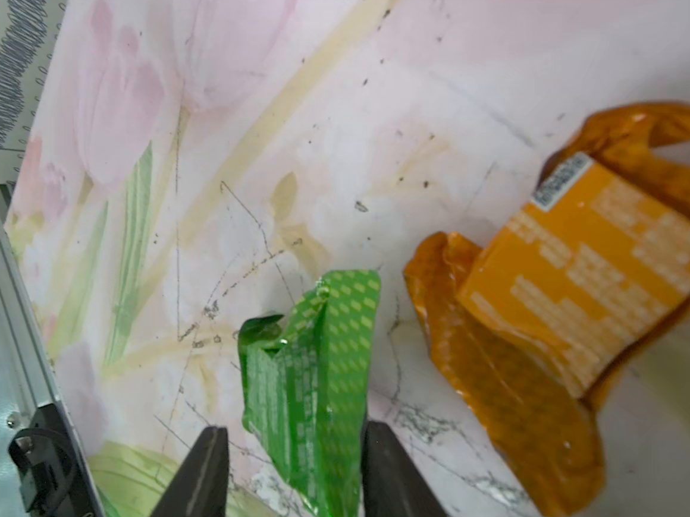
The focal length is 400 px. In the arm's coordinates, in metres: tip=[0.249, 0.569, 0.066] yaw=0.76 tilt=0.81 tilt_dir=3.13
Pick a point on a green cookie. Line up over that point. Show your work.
Green cookie: pixel (313, 363)
Spot straight below the gripper: (377, 392)
Error right in the picture ≈ -0.005 m
Error up in the picture ≈ 0.015 m
Picture right, in the arm's axes = (cos(yaw), sin(yaw)) = (cos(0.76), sin(0.76)) = (0.725, 0.689)
Picture up, in the arm's axes = (-sin(yaw), cos(yaw)) = (-0.689, 0.725)
Move = error right * picture right + error up * picture up = -0.005 * (0.725, 0.689) + 0.015 * (-0.689, 0.725) = (-0.014, 0.007) m
Target = tip + move = (0.249, 0.569) + (-0.014, 0.007) = (0.235, 0.576) m
Distance to move = sqrt((-0.014)^2 + 0.007^2) = 0.016 m
Lined up before moving (within 0.02 m)? 0.016 < 0.02, so yes
